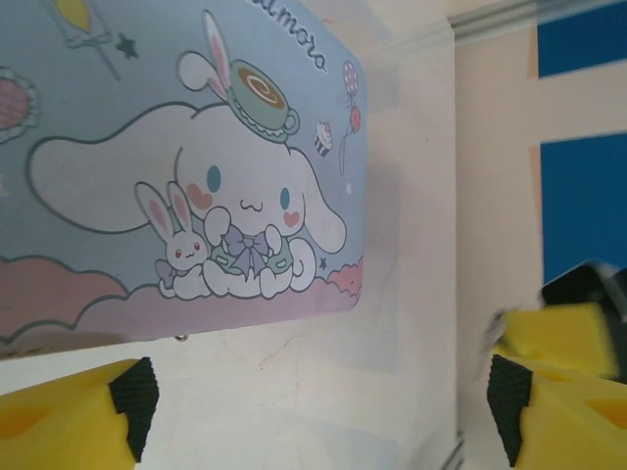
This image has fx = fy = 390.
Is pixel (206, 204) nearer to the camera than pixel (458, 414), or the other way round? Closer: pixel (206, 204)
Would you say pixel (270, 291) sits under 0.08 m away from the camera? Answer yes or no. No.
Need depth of the tin box at (148, 147) from the camera. That's 0.099 m.
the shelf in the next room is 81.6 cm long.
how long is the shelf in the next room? the shelf in the next room is 81.6 cm long.
Work out whether pixel (92, 149) or pixel (309, 189) is the more distant one. Pixel (309, 189) is the farther one.
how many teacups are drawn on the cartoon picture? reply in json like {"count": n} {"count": 1}
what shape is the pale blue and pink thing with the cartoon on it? it's a rectangle with rounded corners.
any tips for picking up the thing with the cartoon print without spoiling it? grip it gently by the edges, don't scratch the print
